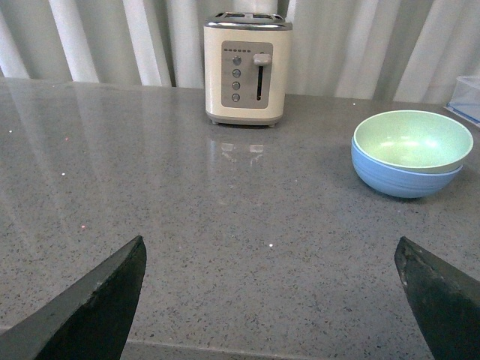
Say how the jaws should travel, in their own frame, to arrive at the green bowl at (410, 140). right 24.6 cm / down 9.5 cm / forward 33.7 cm
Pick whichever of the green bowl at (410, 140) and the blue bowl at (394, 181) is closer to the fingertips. the blue bowl
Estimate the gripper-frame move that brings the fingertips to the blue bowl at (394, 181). right 18.1 cm / down 11.0 cm / forward 24.0 cm
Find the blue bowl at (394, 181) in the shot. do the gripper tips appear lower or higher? lower
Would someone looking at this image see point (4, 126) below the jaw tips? no
